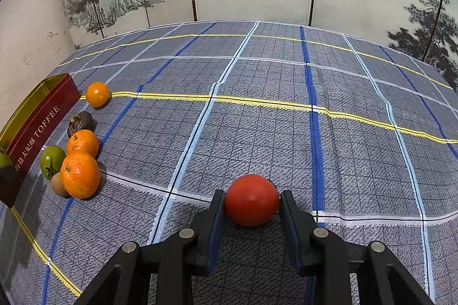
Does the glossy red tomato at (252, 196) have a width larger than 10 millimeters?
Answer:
Yep
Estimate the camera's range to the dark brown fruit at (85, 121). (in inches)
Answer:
6.2 inches
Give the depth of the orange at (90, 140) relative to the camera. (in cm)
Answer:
13.7 centimeters
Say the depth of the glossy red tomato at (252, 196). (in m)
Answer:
0.102 meters
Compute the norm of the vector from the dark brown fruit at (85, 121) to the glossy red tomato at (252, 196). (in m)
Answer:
0.202 meters
